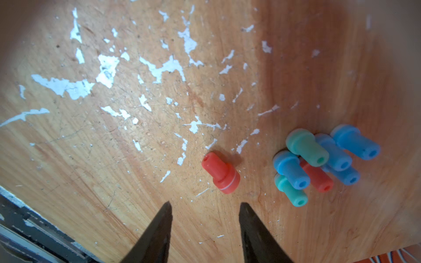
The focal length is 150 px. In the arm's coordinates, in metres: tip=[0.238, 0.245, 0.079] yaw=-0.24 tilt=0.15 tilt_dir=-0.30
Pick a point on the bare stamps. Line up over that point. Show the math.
Bare stamps: pixel (306, 147)
Where the gripper would land: (198, 150)
Error right in the picture ≈ 0.101 m
Error up in the picture ≈ 0.009 m
Picture right, in the arm's axes = (cos(yaw), sin(yaw)) = (cos(-0.24), sin(-0.24)) = (0.971, -0.238)
Picture up, in the arm's axes = (-sin(yaw), cos(yaw)) = (0.238, 0.971)
Move = error right × picture right + error up × picture up = 0.101 × (0.971, -0.238) + 0.009 × (0.238, 0.971) = (0.100, -0.015) m
Target = tip + move = (0.238, 0.245) + (0.100, -0.015) = (0.338, 0.230) m
Length of the move = √(0.100² + (-0.015)²) = 0.101 m
Lined up before moving (within 0.02 m)? 0.101 ≥ 0.02, so no
